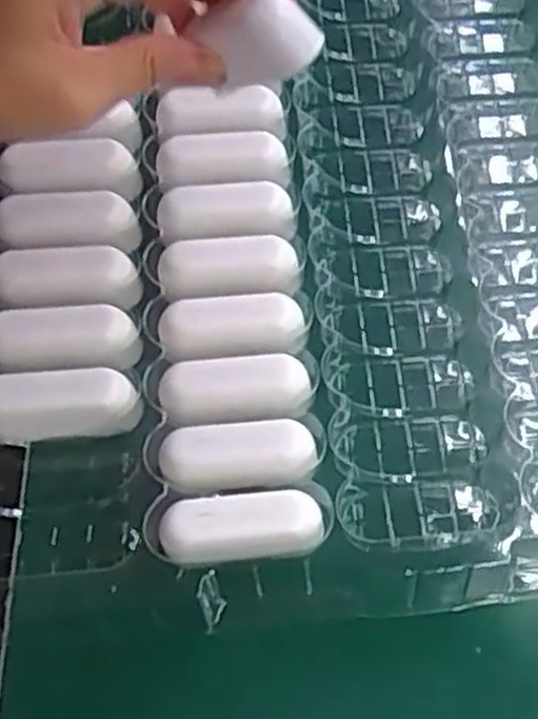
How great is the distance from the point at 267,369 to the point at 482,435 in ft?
0.330

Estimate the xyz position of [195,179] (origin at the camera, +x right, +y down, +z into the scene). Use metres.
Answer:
(-0.034, -0.086, 0.409)

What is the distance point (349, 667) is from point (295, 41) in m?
0.240

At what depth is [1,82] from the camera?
0.984ft

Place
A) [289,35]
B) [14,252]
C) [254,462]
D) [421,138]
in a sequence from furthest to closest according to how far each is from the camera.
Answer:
[421,138] > [14,252] > [254,462] > [289,35]

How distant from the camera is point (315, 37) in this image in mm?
302

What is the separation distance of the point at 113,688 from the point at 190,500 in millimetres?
79

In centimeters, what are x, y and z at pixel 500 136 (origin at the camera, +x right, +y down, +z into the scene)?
(12.6, -12.0, 44.0)

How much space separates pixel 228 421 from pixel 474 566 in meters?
0.117

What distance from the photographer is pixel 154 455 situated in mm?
344

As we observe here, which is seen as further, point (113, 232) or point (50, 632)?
point (113, 232)

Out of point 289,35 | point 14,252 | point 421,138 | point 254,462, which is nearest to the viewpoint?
point 289,35

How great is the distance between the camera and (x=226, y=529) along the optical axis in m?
0.323

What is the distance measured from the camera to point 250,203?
1.305 feet

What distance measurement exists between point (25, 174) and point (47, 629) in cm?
21.0

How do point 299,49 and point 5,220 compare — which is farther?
point 5,220

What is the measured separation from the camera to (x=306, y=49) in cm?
30.3

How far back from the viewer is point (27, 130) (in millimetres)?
311

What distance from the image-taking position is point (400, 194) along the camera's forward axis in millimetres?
425

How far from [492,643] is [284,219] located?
21.2 centimetres

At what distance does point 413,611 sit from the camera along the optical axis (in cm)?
32.7

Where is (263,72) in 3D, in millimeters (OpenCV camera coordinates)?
(-1, -106, 314)

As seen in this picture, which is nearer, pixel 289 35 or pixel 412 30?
pixel 289 35
